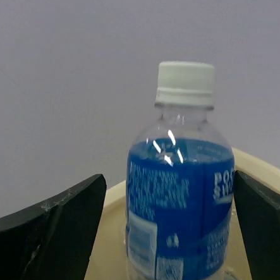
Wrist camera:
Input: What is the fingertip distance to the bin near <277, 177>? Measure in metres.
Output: 0.135 metres
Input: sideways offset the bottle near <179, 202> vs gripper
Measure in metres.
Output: 0.006 metres right
